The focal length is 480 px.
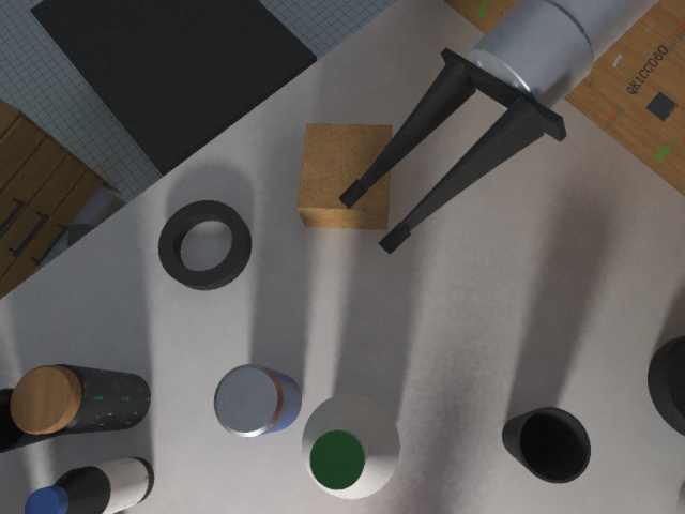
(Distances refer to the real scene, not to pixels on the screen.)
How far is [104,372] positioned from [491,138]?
44.4 cm

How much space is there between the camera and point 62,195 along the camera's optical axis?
1.445 meters

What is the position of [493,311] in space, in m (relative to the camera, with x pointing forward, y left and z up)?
(0.577, -0.181, -0.065)

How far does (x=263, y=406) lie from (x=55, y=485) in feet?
0.620

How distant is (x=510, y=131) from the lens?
0.293 metres

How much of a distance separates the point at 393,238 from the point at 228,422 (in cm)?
25.1

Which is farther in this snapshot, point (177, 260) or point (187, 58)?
point (187, 58)

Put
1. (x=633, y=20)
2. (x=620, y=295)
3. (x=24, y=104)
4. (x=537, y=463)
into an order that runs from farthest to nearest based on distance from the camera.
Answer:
1. (x=24, y=104)
2. (x=620, y=295)
3. (x=537, y=463)
4. (x=633, y=20)

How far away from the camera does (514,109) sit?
292 millimetres

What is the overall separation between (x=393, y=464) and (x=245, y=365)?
174 millimetres

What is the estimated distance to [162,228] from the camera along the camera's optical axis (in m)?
0.644

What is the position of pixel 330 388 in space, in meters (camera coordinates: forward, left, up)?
(0.566, 0.014, -0.154)

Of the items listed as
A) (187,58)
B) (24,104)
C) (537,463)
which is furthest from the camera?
(24,104)

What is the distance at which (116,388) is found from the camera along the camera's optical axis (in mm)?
502

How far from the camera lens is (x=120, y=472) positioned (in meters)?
0.491

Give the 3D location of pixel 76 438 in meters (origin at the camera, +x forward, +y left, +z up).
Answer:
(0.572, 0.315, -0.215)

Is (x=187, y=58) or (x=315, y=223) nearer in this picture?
(x=315, y=223)

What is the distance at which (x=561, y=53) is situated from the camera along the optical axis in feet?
0.940

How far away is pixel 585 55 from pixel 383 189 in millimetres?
295

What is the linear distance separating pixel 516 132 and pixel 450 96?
0.205ft

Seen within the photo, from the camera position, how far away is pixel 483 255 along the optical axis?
598 millimetres

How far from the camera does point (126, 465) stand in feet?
1.686
